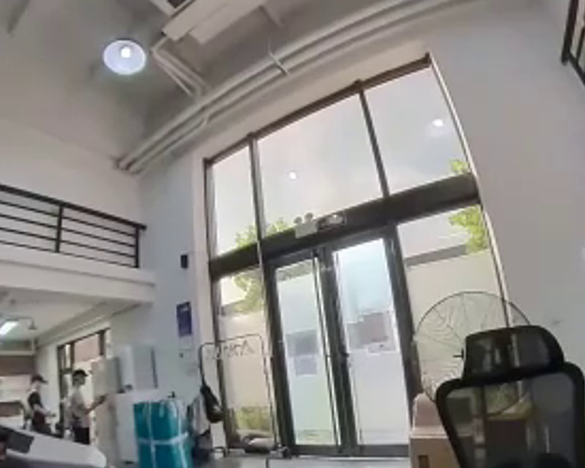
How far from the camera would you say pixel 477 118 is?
2908 millimetres

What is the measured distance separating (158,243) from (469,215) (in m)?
4.268

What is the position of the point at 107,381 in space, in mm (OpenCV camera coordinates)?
(-2901, 2099, 4186)

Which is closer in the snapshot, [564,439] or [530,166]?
[564,439]

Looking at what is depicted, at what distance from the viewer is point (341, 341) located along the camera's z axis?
10.720 ft

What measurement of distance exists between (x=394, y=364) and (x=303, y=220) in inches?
78.09

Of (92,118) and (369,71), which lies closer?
(369,71)

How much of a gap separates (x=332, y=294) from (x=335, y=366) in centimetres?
79.9

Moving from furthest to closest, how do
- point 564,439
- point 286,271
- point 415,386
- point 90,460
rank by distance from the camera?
point 286,271
point 415,386
point 564,439
point 90,460

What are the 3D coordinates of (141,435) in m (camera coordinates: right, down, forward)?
(-1.802, 2.199, 3.005)

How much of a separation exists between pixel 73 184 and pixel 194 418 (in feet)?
12.559

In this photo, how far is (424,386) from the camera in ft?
8.047

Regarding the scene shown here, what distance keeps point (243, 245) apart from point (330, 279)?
1349mm

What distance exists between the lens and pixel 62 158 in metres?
4.458

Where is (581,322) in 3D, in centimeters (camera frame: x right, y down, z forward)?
(226.1, 53.0, 192.1)

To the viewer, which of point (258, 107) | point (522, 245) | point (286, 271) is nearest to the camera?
point (522, 245)

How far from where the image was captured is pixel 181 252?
15.012ft

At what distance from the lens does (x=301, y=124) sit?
4403mm

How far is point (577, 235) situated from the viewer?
214.1 centimetres

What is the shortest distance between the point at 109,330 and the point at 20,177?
2986 millimetres

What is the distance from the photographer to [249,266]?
412.5 centimetres

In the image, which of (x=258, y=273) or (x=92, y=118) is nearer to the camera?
(x=258, y=273)

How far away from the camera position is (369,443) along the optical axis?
2.764 meters
